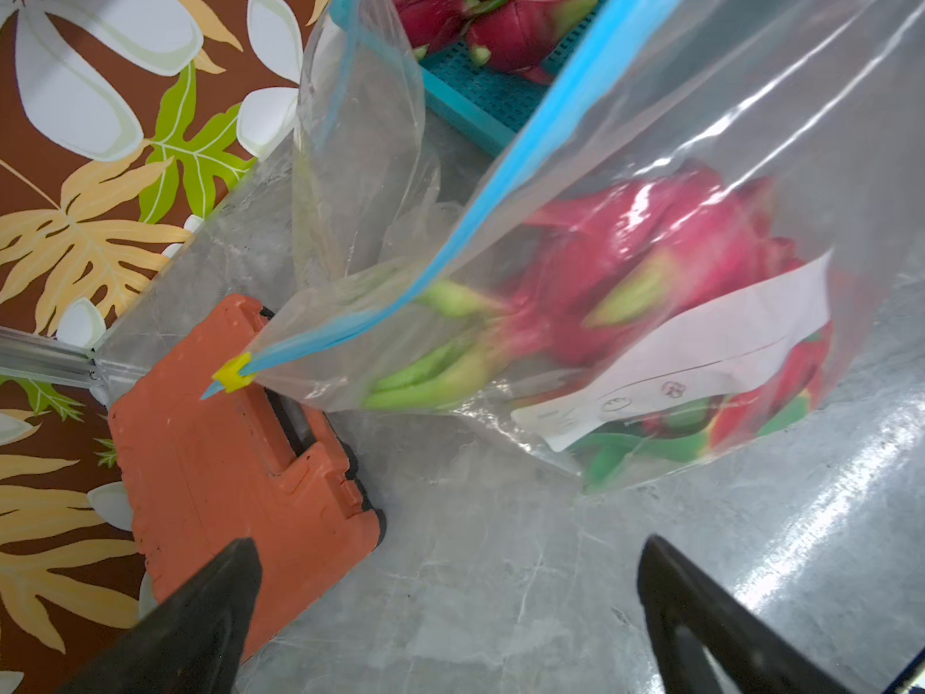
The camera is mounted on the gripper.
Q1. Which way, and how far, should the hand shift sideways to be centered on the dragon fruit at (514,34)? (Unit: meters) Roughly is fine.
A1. right by 0.06 m

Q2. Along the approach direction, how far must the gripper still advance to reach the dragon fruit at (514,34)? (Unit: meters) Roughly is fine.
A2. 0.36 m

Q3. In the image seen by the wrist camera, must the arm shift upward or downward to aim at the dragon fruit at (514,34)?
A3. up

